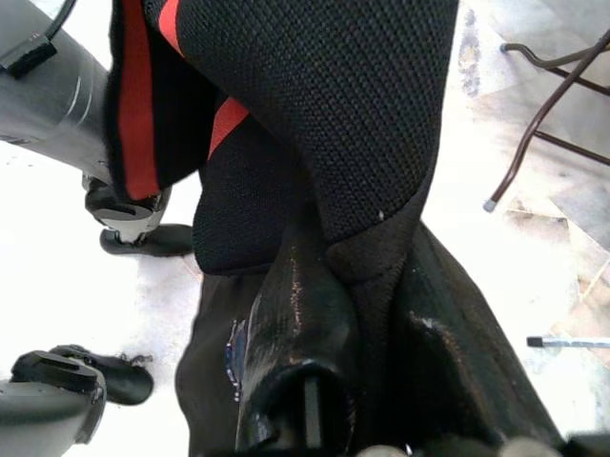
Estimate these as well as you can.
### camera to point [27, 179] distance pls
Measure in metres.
0.770 metres

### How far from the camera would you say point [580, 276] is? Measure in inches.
39.2 inches

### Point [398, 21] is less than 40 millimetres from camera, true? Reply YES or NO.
NO

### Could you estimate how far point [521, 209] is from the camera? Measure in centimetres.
101.5 centimetres

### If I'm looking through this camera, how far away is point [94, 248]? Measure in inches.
29.6 inches

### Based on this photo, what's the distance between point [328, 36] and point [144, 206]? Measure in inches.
16.7 inches

